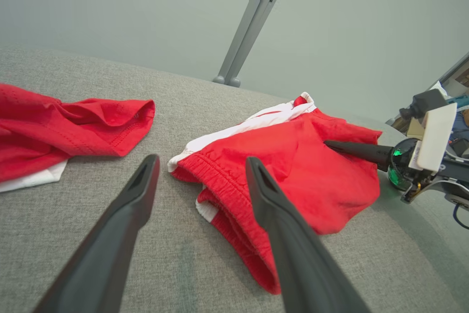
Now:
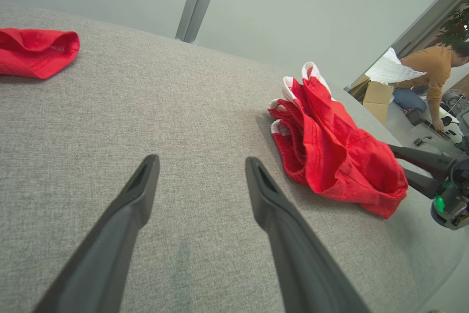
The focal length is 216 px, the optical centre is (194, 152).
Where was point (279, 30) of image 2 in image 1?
[322, 66]
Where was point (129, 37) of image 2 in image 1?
[191, 91]
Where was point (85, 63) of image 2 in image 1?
[159, 130]
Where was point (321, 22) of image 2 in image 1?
[367, 58]
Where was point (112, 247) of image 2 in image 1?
on the gripper
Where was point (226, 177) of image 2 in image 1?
hidden
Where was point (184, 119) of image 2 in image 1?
hidden
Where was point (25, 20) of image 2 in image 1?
[95, 79]
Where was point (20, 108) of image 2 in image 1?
[103, 195]
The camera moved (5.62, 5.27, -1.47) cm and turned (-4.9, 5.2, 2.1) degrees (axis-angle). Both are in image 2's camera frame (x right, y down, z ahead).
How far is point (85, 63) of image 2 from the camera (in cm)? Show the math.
In image 1: (159, 130)
Lens distortion: small
Without the rotation = (159, 130) rotated by (4.9, -5.2, -2.1) degrees = (137, 112)
Disparity in x = 137 − 85 = 52 px
Pixels from centre = 137 − 194 = -57 px
Depth = (focal length × move right − pixels from centre × move ahead) / disparity = (216 × 5.62 − (-57) × (-1.47)) / 52 = (1213.92 − 83.79) / 52 = 1130.13 / 52 = 21.7 cm
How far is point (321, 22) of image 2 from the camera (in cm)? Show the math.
In image 1: (367, 58)
Lens distortion: too large to triangulate
Depth ≈ 69.2 cm
